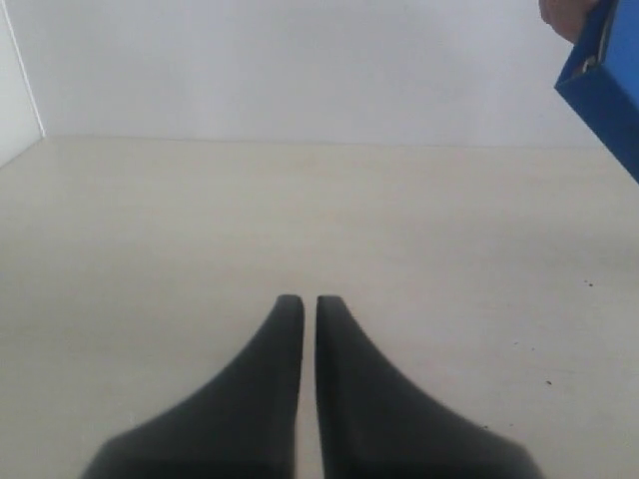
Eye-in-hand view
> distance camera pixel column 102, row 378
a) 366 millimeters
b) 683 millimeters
a)
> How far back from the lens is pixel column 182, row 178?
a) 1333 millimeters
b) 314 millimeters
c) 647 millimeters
c)
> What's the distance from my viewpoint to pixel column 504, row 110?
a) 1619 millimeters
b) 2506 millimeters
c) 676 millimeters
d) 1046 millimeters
c)
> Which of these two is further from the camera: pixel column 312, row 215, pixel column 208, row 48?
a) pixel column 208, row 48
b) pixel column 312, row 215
a)
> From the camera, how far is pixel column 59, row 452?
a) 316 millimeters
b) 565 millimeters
a)
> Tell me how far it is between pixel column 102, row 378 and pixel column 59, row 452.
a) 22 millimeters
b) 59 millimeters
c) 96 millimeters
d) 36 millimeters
b)
